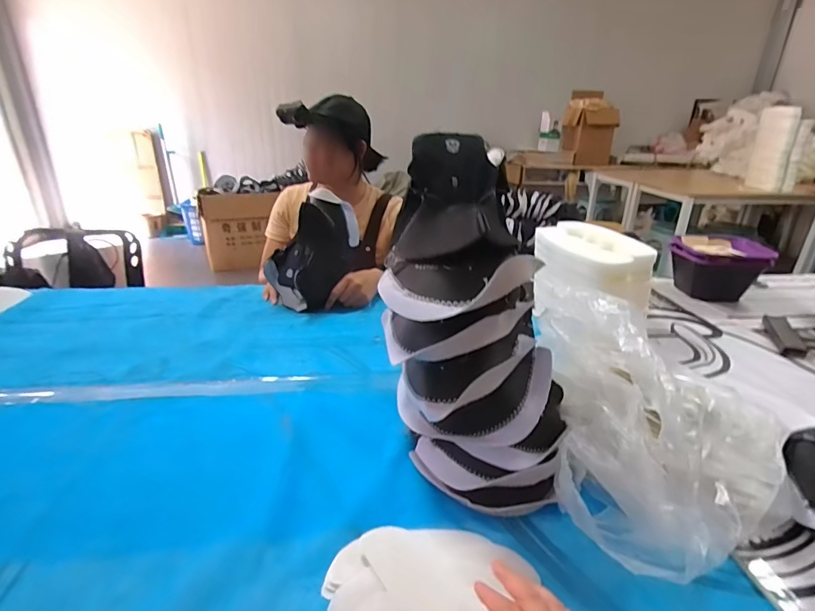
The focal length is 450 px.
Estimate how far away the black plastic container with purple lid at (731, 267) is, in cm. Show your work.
Opposite edges: (670, 255), (777, 259)
Real size: about 27.1 cm
Size in the image = sqrt((777 - 670)^2 + (259 - 255)^2) = 107 px
Depth = focal length * real size / size in the image = 450 * 27.1 / 107 = 114.0 cm
